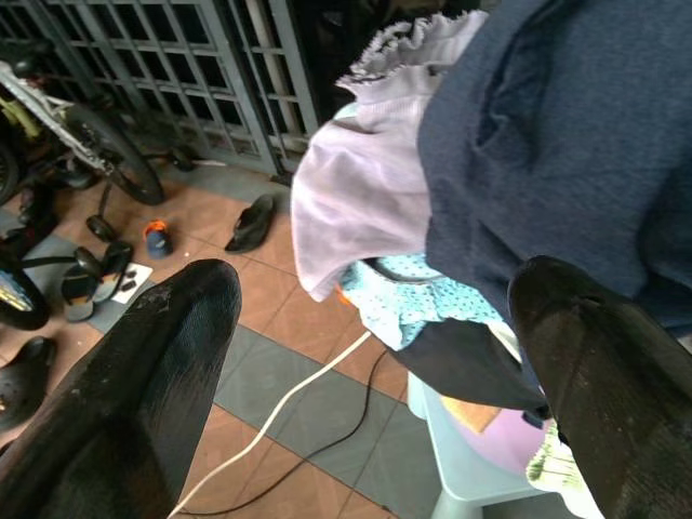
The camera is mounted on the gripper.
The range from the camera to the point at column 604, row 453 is 6.8 cm.
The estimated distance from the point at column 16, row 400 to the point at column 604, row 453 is 127.7 cm.
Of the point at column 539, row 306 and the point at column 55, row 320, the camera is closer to the point at column 539, row 306.
